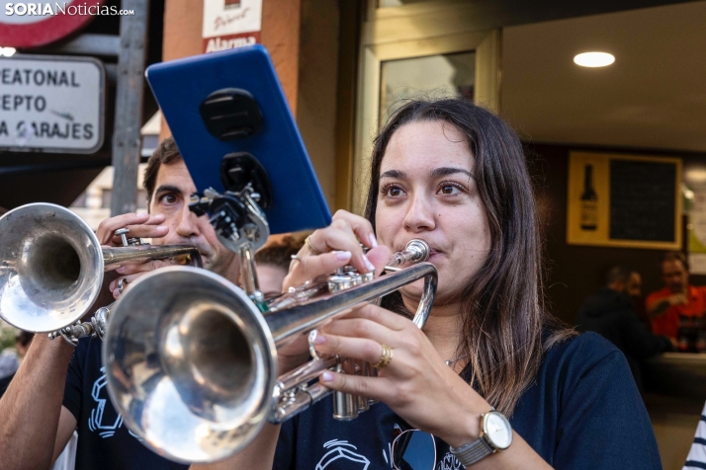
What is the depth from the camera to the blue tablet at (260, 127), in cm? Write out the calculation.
Opposite edges: (203, 54), (273, 233)
True span parallel to the image plane ≈ 30.6 cm
Apparent span = √((273 − 203)² + (233 − 54)²) = 192 px
Focal length ≈ 730 px
Depth = focal length × true span / apparent span = 730 × 30.6 / 192 = 116.3 cm
